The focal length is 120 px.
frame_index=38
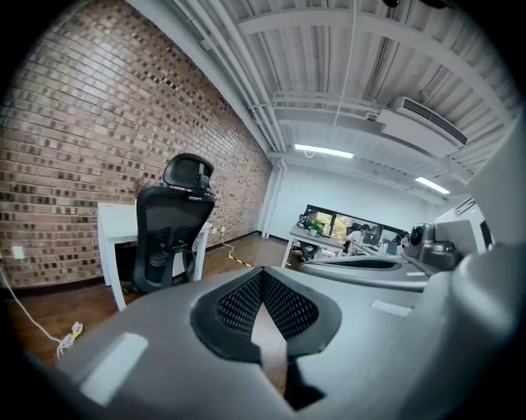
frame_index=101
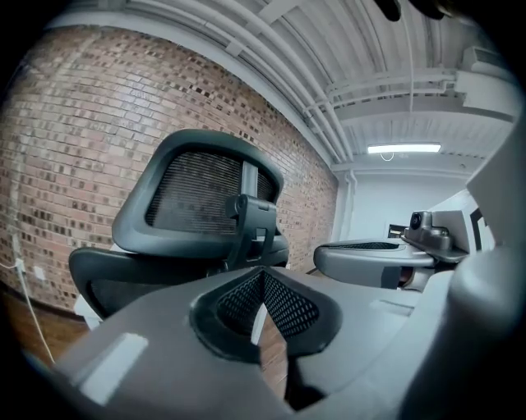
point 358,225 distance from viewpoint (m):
2.5
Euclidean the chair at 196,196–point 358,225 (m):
3.4
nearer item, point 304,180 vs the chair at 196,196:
chair at 196,196
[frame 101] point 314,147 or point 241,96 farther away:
point 314,147
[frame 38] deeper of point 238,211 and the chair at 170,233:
point 238,211
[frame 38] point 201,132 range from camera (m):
1.3
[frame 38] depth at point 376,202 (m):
3.0
